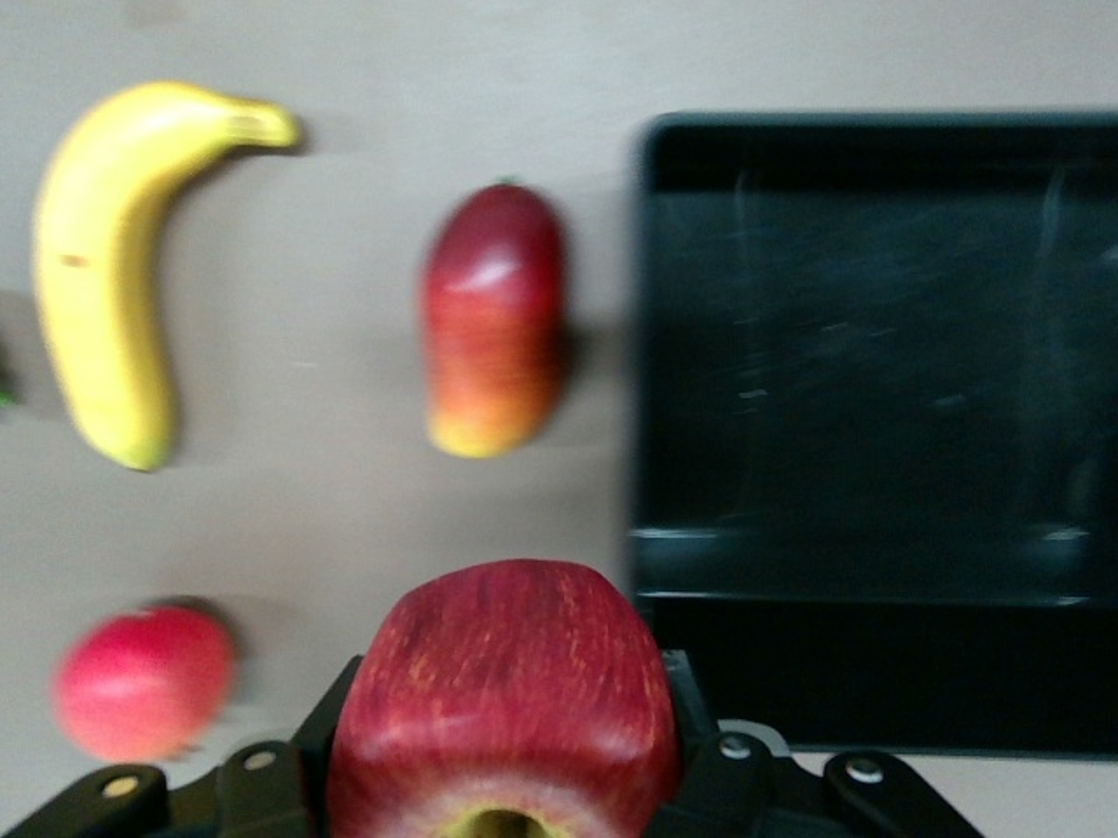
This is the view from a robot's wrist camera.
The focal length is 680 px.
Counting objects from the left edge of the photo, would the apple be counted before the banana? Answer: no
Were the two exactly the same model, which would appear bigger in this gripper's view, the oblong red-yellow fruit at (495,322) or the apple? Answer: the apple
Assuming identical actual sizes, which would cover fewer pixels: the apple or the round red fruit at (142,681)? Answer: the round red fruit
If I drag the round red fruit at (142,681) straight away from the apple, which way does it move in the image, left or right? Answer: left
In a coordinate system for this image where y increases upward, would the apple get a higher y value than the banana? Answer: no
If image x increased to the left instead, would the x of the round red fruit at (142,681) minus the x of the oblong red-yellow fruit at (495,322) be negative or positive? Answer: positive
